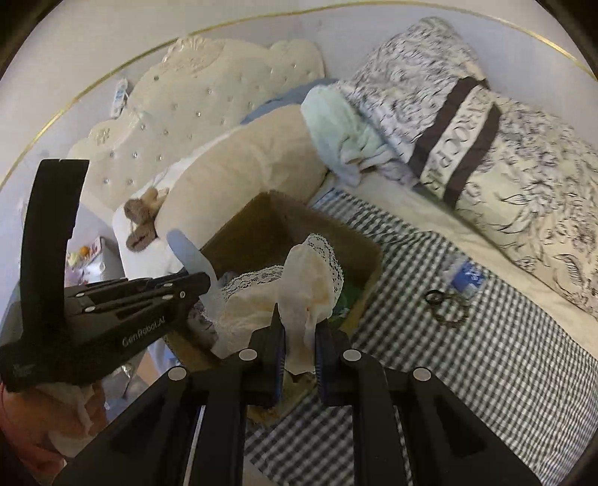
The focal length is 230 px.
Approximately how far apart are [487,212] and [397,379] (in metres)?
0.441

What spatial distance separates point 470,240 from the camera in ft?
1.366

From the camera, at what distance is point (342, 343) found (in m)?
0.088

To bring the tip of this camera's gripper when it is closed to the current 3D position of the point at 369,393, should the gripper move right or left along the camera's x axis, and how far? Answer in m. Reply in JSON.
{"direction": "right", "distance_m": 0.020}

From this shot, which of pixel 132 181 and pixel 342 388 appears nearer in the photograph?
pixel 342 388

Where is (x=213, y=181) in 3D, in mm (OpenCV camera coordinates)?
(-198, -161, 491)

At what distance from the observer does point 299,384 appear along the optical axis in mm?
207

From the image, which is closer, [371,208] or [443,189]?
[443,189]

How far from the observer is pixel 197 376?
6.8cm

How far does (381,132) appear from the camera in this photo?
458mm

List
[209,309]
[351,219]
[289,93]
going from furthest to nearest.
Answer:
[289,93], [351,219], [209,309]

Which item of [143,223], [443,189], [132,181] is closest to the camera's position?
[443,189]

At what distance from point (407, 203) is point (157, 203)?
0.705 m

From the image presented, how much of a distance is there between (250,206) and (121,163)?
85.9 cm

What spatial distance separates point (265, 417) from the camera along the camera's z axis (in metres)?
0.186

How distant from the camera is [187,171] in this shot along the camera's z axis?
0.537 m

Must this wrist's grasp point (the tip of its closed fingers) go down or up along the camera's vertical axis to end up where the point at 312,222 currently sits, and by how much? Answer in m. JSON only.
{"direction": "up", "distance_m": 0.080}

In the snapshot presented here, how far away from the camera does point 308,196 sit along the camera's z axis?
55.7cm

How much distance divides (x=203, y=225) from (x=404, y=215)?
0.454 m

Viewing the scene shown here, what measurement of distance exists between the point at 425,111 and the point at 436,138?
2.90 inches

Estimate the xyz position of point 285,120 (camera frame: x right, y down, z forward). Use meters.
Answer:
(-0.040, -0.381, 0.596)

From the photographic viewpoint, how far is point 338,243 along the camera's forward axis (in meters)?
0.342

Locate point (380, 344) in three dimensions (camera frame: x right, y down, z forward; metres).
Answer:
(0.133, 0.154, 0.338)

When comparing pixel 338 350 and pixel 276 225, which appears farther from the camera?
pixel 276 225

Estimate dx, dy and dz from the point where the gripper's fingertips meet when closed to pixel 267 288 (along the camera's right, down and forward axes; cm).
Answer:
(-1.9, -1.5, 0.0)

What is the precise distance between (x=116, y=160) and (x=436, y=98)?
3.796ft

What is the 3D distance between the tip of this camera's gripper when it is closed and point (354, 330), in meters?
0.267
